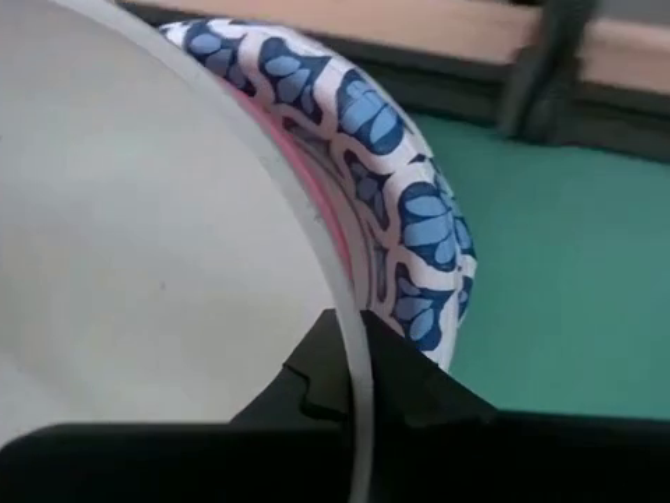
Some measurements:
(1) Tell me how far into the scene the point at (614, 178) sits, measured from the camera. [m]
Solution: 0.179
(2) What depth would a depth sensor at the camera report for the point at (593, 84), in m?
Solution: 0.171
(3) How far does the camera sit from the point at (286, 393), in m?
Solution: 0.064
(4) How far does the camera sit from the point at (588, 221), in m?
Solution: 0.183
